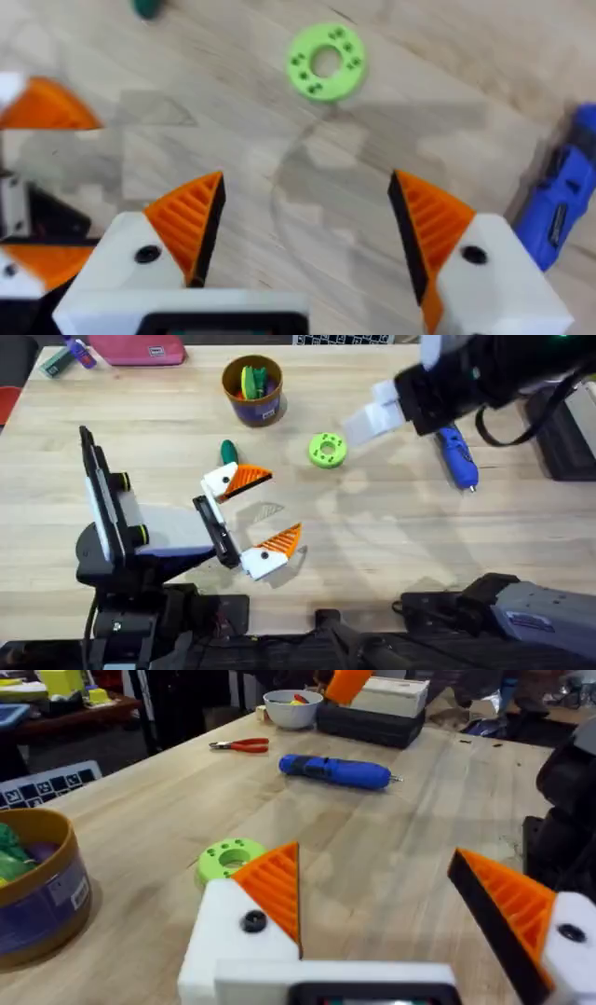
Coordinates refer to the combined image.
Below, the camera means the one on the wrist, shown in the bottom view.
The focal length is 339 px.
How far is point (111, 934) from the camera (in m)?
0.350
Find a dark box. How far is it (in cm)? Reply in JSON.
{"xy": [374, 721], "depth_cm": 77.6}
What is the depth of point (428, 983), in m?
0.100
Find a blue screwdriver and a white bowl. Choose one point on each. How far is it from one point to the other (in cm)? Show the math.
Blue screwdriver: at (336, 770), depth ≈ 60.6 cm
White bowl: at (293, 707), depth ≈ 80.4 cm
Gap across the image ≈ 20.6 cm
Depth gap = 80.4 - 60.6 = 19.8 cm
Total distance = √(gap across the image² + depth gap²) = √(20.6² + 19.8²) = 28.6 cm
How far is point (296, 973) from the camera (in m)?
0.101
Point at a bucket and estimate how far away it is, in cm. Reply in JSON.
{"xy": [33, 889], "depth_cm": 28.5}
